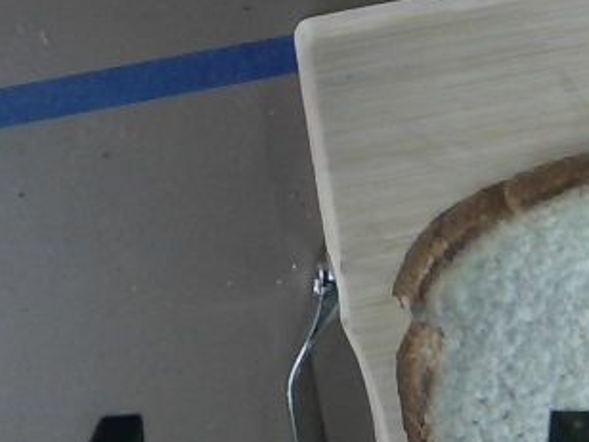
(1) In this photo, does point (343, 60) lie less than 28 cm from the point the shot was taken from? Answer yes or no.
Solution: yes
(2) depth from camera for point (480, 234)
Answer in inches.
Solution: around 8 in
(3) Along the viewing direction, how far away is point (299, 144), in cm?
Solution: around 23 cm
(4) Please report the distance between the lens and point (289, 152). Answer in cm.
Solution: around 23 cm
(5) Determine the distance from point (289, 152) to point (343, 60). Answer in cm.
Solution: around 3 cm
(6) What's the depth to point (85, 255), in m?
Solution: around 0.23 m
